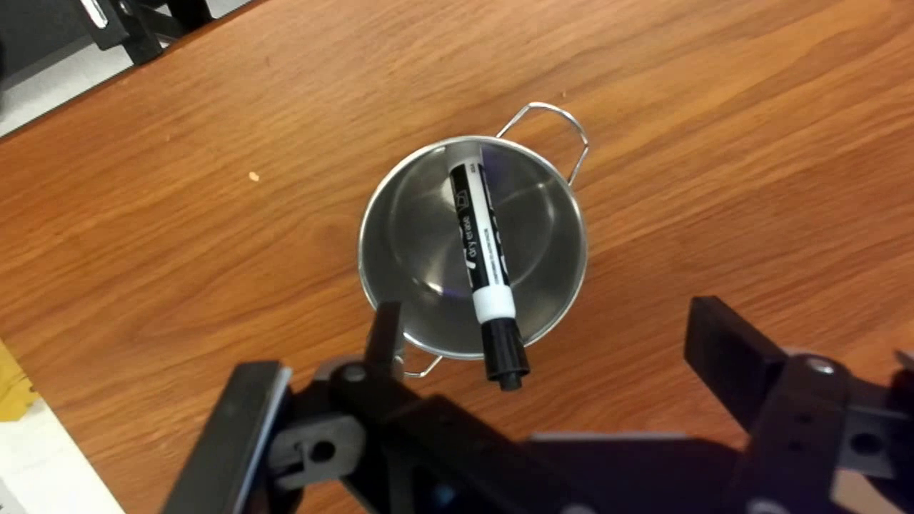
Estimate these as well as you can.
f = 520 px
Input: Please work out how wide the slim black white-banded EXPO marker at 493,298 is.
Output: 0.017 m
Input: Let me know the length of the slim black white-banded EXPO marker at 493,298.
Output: 0.113 m
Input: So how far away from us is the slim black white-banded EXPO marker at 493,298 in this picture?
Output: 0.233 m
